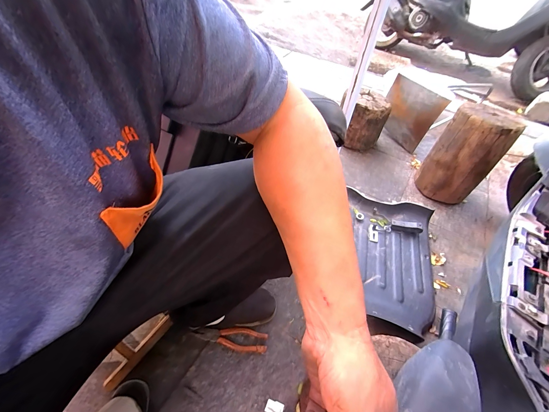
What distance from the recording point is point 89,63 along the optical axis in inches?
6.64

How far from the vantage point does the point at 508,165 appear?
1.16 metres

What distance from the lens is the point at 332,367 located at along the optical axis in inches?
8.15

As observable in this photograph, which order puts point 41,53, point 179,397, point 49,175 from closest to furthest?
point 41,53, point 49,175, point 179,397

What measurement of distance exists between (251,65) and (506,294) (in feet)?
1.68

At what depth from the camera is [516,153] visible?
4.037 feet

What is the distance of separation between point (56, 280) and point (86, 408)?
49.6 centimetres

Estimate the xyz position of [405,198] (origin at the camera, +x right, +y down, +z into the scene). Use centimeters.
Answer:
(53.4, -3.0, 96.4)

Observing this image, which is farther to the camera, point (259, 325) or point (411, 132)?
point (411, 132)

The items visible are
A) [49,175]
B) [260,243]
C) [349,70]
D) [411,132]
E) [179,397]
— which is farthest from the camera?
[349,70]

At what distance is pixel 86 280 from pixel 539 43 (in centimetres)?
295.1

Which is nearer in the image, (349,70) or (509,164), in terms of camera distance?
(509,164)

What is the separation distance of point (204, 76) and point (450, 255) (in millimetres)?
941

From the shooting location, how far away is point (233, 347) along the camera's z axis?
0.59 meters

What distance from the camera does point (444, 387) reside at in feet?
0.86

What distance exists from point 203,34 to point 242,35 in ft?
0.16

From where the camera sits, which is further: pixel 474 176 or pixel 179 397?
pixel 474 176

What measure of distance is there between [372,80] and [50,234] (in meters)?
1.94

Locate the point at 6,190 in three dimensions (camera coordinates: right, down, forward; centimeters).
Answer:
(-19.4, -1.1, 17.2)

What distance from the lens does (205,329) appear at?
60.4 cm

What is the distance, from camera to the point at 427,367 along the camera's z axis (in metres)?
0.28

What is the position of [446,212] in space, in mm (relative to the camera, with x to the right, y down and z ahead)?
(675, 25, 927)

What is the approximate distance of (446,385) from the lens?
0.26 meters
